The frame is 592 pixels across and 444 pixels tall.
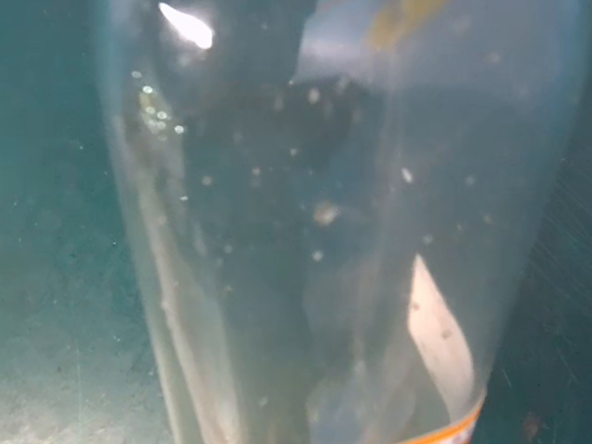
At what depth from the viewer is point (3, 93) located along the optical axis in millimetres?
255

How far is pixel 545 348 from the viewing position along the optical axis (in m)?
0.22

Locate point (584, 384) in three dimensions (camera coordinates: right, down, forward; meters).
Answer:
(0.106, 0.055, 0.220)

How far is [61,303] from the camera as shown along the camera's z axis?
0.23m

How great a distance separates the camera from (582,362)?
0.726 feet

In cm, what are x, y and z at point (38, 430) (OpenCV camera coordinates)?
(-10.1, 7.6, 22.6)

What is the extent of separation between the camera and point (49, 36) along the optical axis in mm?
259

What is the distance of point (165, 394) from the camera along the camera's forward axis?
22.7 centimetres

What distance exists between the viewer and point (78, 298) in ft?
0.77

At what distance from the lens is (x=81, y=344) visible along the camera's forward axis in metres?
0.23

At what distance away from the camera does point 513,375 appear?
221 mm
